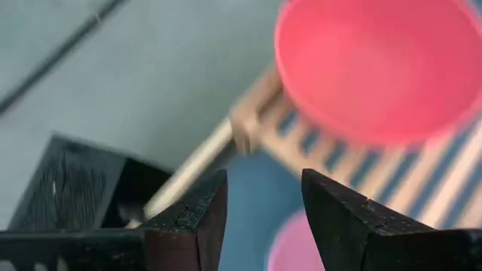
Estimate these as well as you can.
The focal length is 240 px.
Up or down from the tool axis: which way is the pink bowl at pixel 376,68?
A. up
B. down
A
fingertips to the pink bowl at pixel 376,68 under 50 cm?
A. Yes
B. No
A
